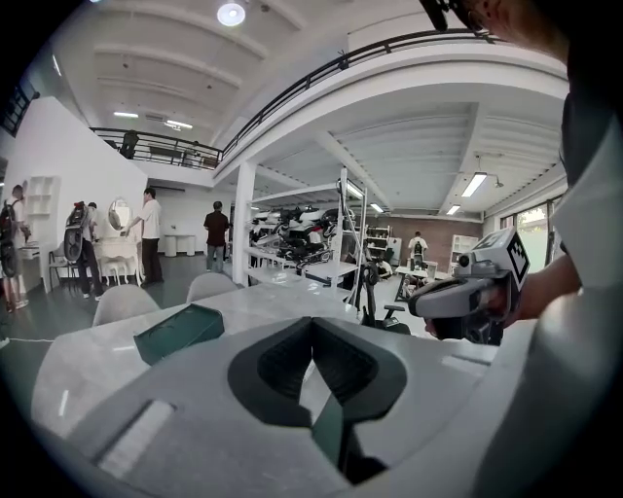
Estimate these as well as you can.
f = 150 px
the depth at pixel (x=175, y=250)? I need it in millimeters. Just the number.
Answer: 4282
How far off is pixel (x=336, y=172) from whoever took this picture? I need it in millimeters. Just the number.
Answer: 3495
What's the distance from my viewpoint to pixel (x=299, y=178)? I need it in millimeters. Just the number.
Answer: 4091
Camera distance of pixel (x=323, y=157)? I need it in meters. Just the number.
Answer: 2.788
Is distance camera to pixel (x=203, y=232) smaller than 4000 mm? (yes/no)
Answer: No.
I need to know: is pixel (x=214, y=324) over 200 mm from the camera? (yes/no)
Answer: Yes.
